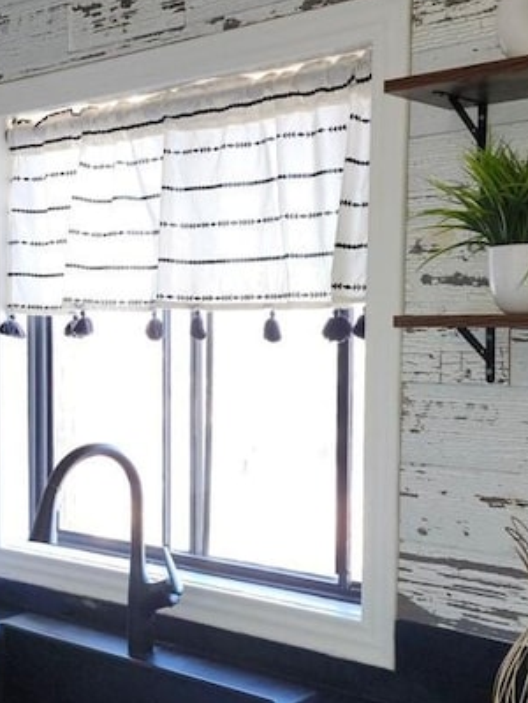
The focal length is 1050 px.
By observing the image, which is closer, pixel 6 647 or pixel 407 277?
pixel 407 277

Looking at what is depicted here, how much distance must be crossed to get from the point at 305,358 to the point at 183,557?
0.52 meters

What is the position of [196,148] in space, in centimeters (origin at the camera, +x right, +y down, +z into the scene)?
(-13, -39, 208)

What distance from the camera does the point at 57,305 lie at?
7.67 feet

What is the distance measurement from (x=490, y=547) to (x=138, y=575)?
71 centimetres

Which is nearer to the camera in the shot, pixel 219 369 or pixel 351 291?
pixel 351 291

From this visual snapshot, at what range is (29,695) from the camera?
2149 millimetres

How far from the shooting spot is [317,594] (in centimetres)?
199

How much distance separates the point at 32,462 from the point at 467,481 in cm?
120

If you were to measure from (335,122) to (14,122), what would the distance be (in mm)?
886

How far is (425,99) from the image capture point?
1.59 meters

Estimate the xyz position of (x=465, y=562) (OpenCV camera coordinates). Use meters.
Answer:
(0.33, 0.34, 1.66)

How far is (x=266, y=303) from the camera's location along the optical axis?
1967 mm

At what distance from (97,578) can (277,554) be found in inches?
15.7

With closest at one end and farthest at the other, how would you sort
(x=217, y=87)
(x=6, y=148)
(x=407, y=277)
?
1. (x=407, y=277)
2. (x=217, y=87)
3. (x=6, y=148)

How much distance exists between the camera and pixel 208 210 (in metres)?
2.05

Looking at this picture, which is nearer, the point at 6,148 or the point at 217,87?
the point at 217,87

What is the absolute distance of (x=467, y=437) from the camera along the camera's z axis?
1664 mm

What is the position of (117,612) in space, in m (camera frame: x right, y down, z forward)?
(-0.31, 0.55, 2.18)

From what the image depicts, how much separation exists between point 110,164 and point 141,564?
0.84m

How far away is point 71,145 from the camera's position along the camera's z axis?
7.57 feet

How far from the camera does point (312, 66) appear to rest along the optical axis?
1.90 meters

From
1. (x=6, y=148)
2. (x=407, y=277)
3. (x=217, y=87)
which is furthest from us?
(x=6, y=148)
